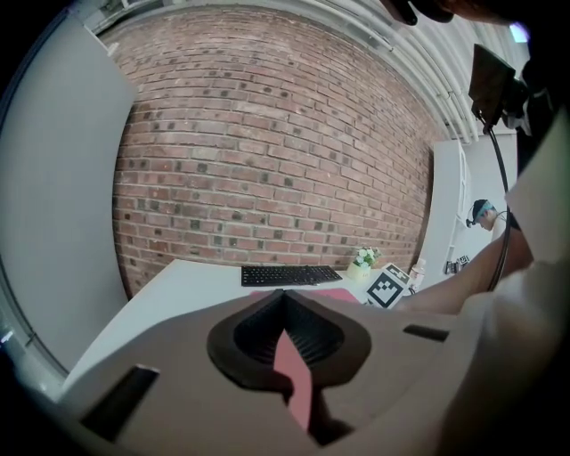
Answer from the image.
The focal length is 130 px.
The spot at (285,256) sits 64 centimeters from the camera.
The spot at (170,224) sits 48 centimeters from the camera.
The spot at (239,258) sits 58 centimeters from the camera.
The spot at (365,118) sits 59 centimeters from the camera.
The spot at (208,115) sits 42 centimeters from the camera.
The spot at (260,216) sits 57 centimeters from the camera.
